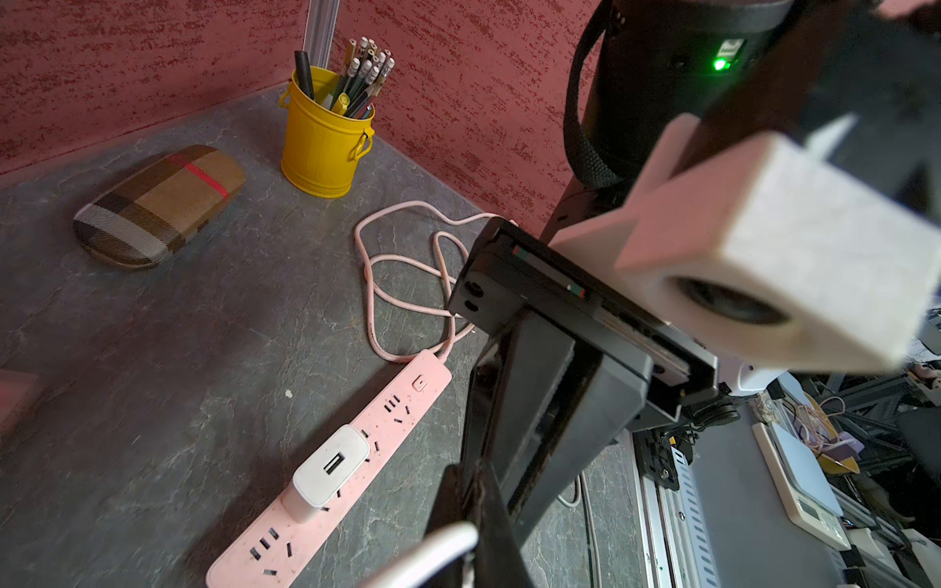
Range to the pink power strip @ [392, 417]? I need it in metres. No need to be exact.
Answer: 0.30
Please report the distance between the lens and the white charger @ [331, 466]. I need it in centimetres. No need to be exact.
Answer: 21
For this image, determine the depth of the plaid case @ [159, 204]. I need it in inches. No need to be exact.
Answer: 12
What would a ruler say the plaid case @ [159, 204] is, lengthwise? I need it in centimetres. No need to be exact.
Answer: 16
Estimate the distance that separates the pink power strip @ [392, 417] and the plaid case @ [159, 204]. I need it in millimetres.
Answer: 276
